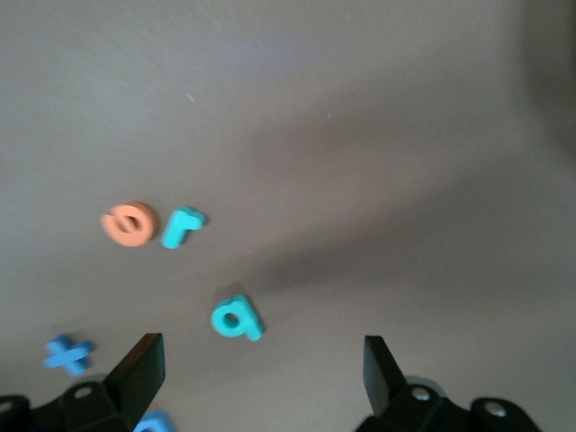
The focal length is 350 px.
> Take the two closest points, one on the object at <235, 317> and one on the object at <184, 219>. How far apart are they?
Approx. 0.044m
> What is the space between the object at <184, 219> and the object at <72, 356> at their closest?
Approx. 0.097m
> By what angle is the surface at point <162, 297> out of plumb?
Approx. 90 deg
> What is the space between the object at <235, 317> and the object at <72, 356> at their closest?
Approx. 0.087m
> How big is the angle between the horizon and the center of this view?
Approx. 71 deg
